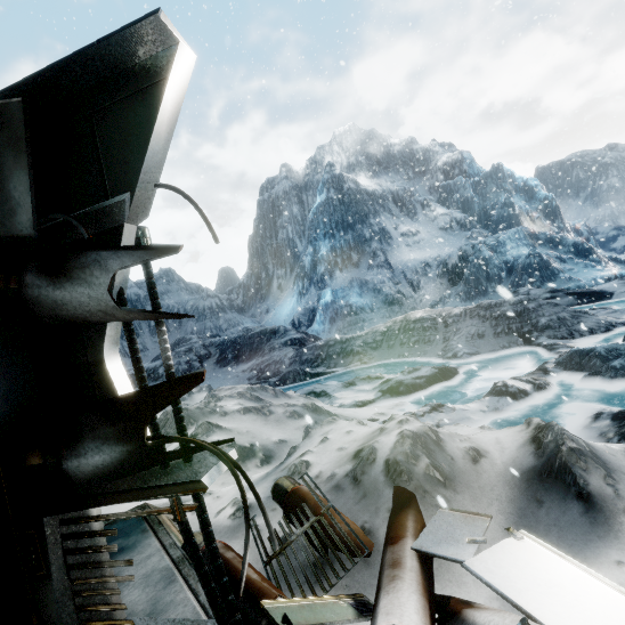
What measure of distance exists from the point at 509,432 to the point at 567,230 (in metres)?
46.4

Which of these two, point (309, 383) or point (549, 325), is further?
point (309, 383)

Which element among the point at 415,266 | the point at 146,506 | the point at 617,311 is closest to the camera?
the point at 146,506

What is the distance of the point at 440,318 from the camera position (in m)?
16.0

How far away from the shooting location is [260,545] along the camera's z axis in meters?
2.84

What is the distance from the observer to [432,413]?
7.02 metres

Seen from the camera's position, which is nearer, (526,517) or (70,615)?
(70,615)

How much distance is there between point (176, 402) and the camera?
1.76 meters

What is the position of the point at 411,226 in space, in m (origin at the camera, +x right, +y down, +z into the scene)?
(11.13, -9.75, 41.22)

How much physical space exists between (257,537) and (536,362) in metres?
9.76

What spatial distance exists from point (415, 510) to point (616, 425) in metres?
4.30

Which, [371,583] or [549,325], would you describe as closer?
[371,583]

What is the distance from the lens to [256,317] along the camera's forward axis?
48.6 metres

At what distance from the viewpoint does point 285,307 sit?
43.3 meters

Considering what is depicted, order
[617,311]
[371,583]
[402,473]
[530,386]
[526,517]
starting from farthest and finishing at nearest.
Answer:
1. [617,311]
2. [530,386]
3. [402,473]
4. [526,517]
5. [371,583]

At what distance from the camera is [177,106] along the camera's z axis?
1.67 metres

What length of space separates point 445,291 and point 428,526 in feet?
92.2

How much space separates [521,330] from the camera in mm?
12188

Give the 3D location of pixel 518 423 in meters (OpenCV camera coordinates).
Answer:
(3.69, 1.99, 6.64)

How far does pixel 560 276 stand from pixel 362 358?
15.8 meters

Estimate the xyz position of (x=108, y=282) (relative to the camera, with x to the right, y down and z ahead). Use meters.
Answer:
(-0.90, -0.13, 1.59)

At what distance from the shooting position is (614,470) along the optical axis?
2790 mm

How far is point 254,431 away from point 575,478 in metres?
4.69
